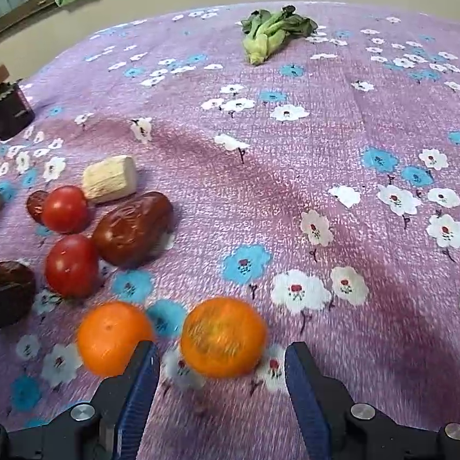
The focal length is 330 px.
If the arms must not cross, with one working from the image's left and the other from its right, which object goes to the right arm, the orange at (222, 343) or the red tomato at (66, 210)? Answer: the orange
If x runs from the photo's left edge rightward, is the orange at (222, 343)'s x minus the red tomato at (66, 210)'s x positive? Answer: yes
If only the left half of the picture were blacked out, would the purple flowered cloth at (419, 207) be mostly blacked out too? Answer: no
